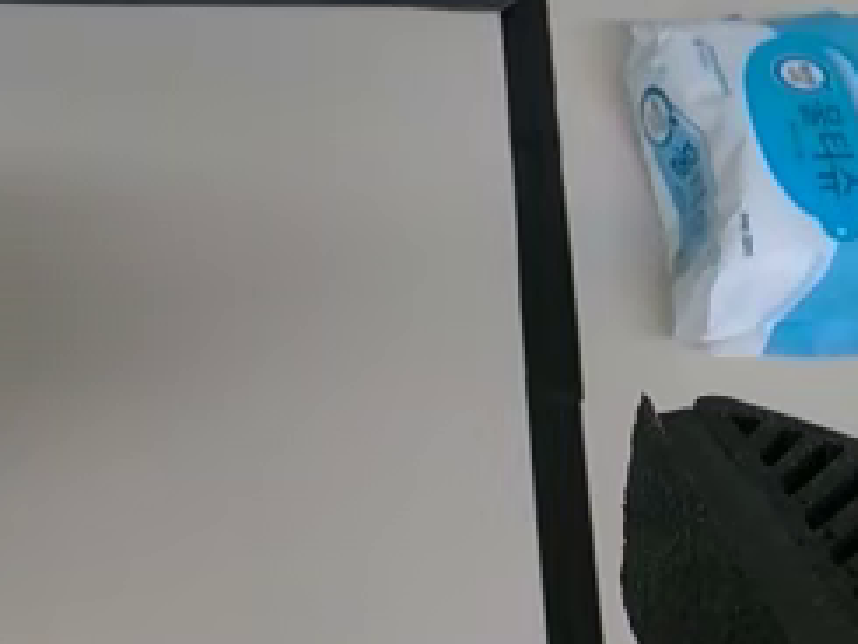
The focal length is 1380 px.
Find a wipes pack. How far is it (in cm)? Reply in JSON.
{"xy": [807, 257], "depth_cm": 43.7}
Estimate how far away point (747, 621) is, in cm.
9.1
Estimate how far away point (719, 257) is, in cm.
44.4
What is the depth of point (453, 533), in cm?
45.1
